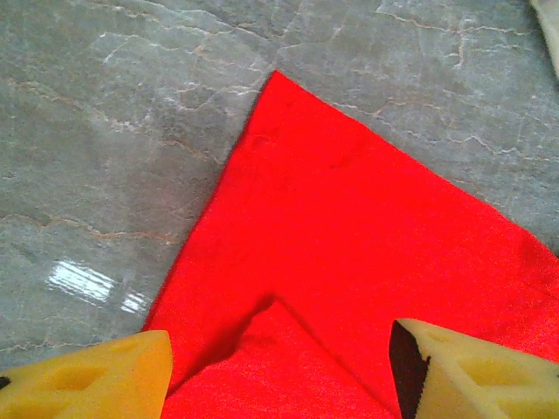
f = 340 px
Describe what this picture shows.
A red cloth, partly folded over, lies on a shiny grey marbled surface, with two yellow gripper fingers at the bottom edge of the view.
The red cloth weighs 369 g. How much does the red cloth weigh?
369 g
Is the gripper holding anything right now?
No, the gripper's jaws are open and nothing is held between them.
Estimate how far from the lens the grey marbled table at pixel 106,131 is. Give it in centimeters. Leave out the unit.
13.6
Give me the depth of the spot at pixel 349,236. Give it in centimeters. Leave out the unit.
16.9
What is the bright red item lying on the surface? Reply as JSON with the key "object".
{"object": "cloth"}
